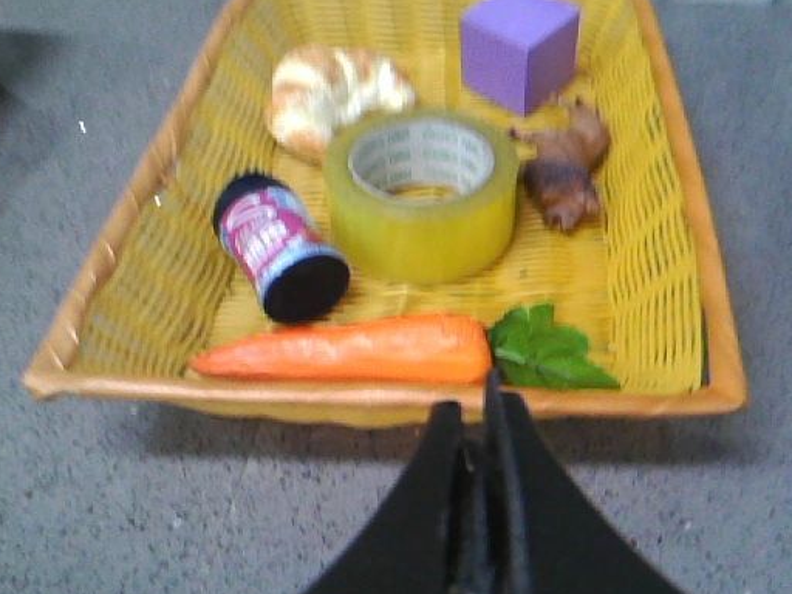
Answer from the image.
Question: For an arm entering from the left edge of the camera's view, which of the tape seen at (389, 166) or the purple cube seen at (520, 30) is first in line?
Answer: The tape.

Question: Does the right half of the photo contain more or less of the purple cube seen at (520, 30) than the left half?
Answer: More.

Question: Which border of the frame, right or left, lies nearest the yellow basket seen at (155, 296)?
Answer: Left.

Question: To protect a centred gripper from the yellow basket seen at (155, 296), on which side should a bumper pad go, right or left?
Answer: Left.

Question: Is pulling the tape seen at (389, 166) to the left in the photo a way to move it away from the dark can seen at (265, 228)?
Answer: No.

